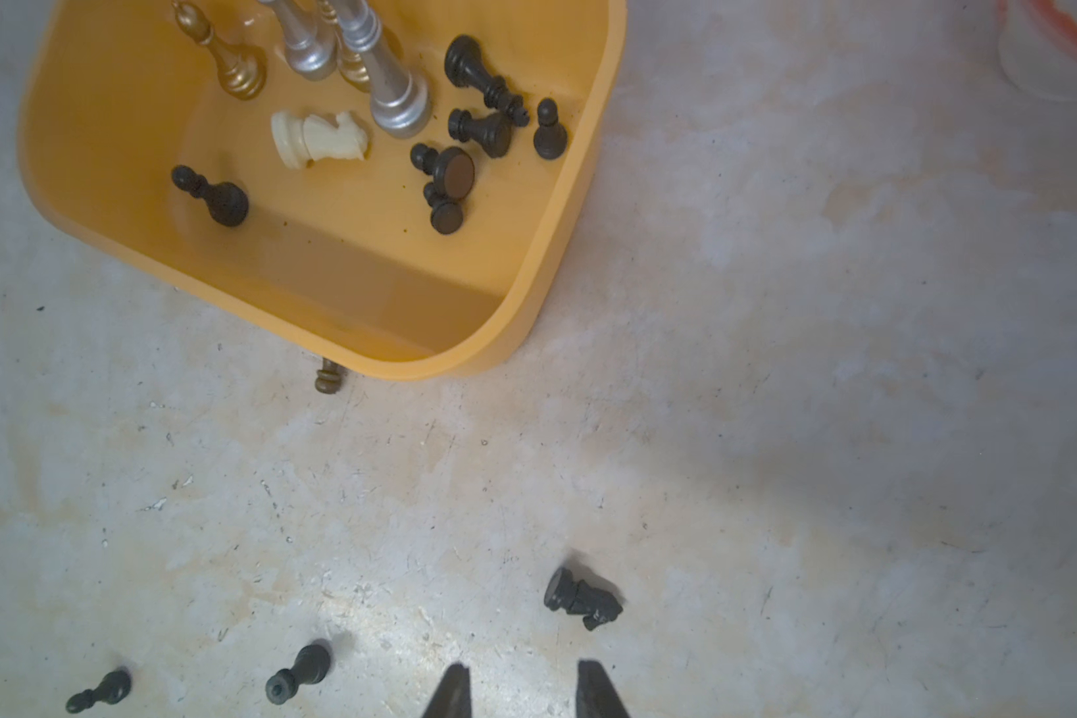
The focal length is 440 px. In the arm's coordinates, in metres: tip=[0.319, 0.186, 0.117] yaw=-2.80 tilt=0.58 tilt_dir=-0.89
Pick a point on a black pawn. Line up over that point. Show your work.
Black pawn: pixel (223, 195)
Going straight down, the gripper lands at: (577, 556)
Offset right in the picture ≈ -0.181 m
Offset up in the picture ≈ 0.164 m
Picture right, in the arm's axes = (cos(yaw), sin(yaw)) = (cos(-2.80), sin(-2.80)) = (-0.942, -0.335)
Picture up, in the arm's axes = (-sin(yaw), cos(yaw)) = (0.335, -0.942)
Move = offset right × picture right + offset up × picture up = -0.181 × (-0.942, -0.335) + 0.164 × (0.335, -0.942) = (0.225, -0.094) m
New position = tip + move = (0.319, 0.186) + (0.225, -0.094) = (0.544, 0.092) m
Length of the move = √(0.225² + (-0.094)²) = 0.244 m
Lined up before moving (within 0.02 m)? 0.244 ≥ 0.02, so no
